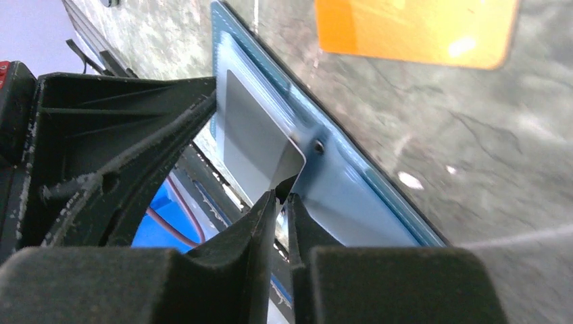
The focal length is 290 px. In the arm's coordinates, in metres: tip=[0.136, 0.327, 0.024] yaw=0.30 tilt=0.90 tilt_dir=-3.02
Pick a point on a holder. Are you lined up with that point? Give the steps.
Holder: pixel (352, 196)
Where the gripper would land if lowered vertically: (298, 186)
Gap right in the image: about 0.035 m
Gap up in the image: about 0.026 m, after correcting for the viewing angle (in raw pixels, the point is below the landing spot)
Image right, in the arm's axes = (cos(yaw), sin(yaw)) = (cos(0.30), sin(0.30)) = (0.955, 0.296)
Image up, in the arm's axes = (-sin(yaw), cos(yaw)) = (-0.296, 0.955)
Move = gap right * image right + gap up * image up = 0.035 * (0.955, 0.296) + 0.026 * (-0.296, 0.955) = (0.026, 0.035) m
New position = tip + move = (0.136, 0.327) + (0.026, 0.035) = (0.162, 0.362) m
Length of the move = sqrt(0.026^2 + 0.035^2) = 0.044 m
Lined up (within 0.02 m)? 0.044 >= 0.02, so no
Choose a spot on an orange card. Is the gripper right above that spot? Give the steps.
Orange card: pixel (413, 30)
Where the gripper would land if lowered vertically: (298, 186)
Gap right in the image: about 0.040 m
Gap up in the image: about 0.090 m
Image right, in the arm's axes = (cos(yaw), sin(yaw)) = (cos(0.30), sin(0.30)) = (0.955, 0.296)
Image up, in the arm's axes = (-sin(yaw), cos(yaw)) = (-0.296, 0.955)
Move = gap right * image right + gap up * image up = 0.040 * (0.955, 0.296) + 0.090 * (-0.296, 0.955) = (0.012, 0.098) m
New position = tip + move = (0.136, 0.327) + (0.012, 0.098) = (0.148, 0.425) m
Length of the move = sqrt(0.012^2 + 0.098^2) = 0.099 m
Lined up (within 0.02 m)? 0.099 >= 0.02, so no
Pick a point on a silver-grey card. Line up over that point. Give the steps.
Silver-grey card: pixel (251, 135)
Where the gripper would land if lowered vertically: (298, 186)
Gap right in the image: about -0.026 m
Gap up in the image: about 0.024 m
Image right, in the arm's axes = (cos(yaw), sin(yaw)) = (cos(0.30), sin(0.30)) = (0.955, 0.296)
Image up, in the arm's axes = (-sin(yaw), cos(yaw)) = (-0.296, 0.955)
Move = gap right * image right + gap up * image up = -0.026 * (0.955, 0.296) + 0.024 * (-0.296, 0.955) = (-0.032, 0.015) m
New position = tip + move = (0.136, 0.327) + (-0.032, 0.015) = (0.104, 0.342) m
Length of the move = sqrt((-0.032)^2 + 0.015^2) = 0.035 m
Lined up to begin with (within 0.02 m)? 0.035 >= 0.02, so no
